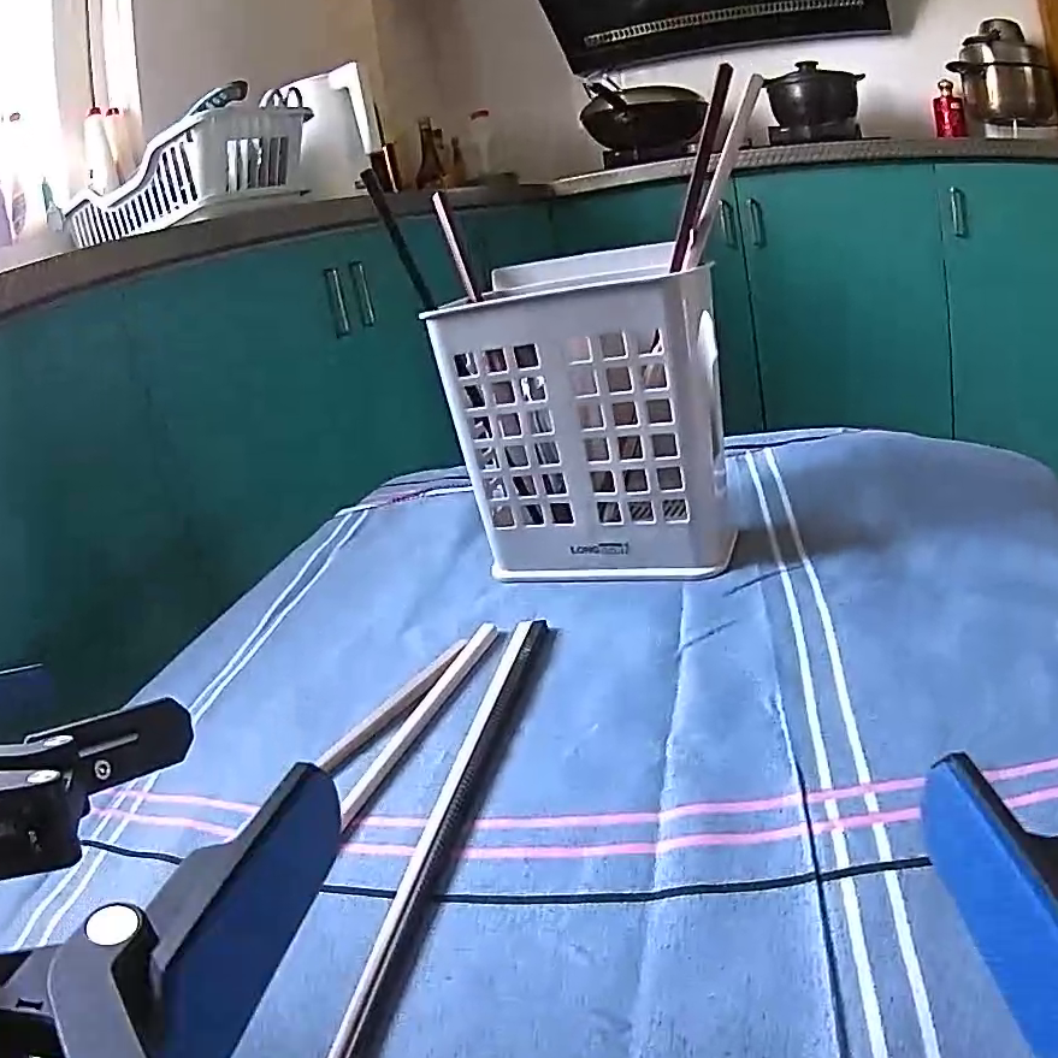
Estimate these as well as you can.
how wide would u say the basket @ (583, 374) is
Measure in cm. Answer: 13.7 cm, roughly.
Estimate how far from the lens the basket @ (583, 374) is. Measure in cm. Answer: Looks like 35.0 cm.
